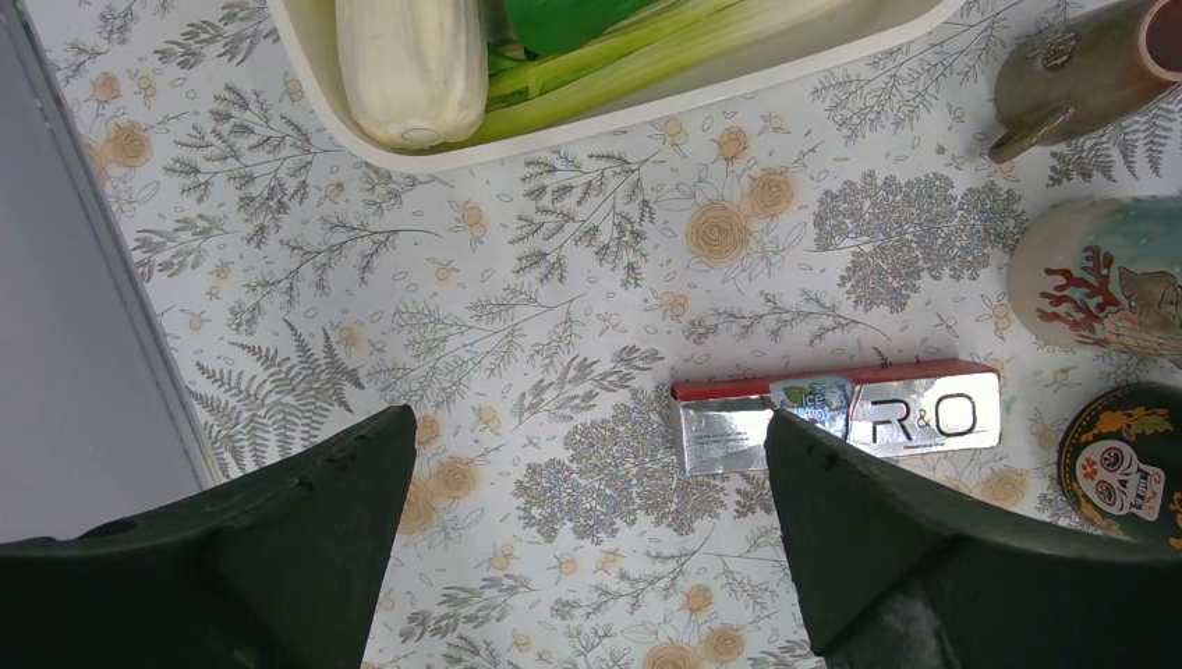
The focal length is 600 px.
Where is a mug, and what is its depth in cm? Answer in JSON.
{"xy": [1093, 291], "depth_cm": 31.1}
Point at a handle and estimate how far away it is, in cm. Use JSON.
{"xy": [1019, 140], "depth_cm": 33.1}
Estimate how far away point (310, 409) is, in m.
0.41
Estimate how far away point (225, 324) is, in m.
0.41
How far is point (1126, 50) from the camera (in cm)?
28.2
